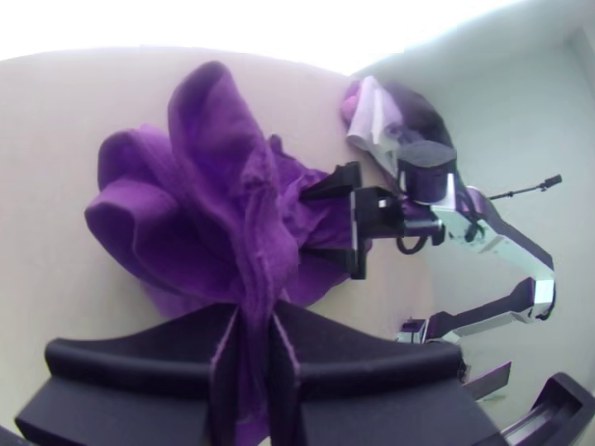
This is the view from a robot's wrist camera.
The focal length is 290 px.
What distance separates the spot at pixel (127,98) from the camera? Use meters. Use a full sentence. In camera coordinates, the spot at pixel (127,98) has a depth of 0.27 m.
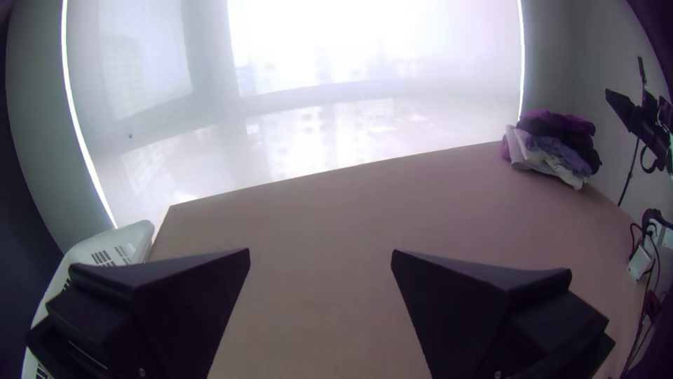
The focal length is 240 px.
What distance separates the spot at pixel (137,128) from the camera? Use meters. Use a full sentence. In camera coordinates, the spot at pixel (137,128) has a depth of 0.57 m.
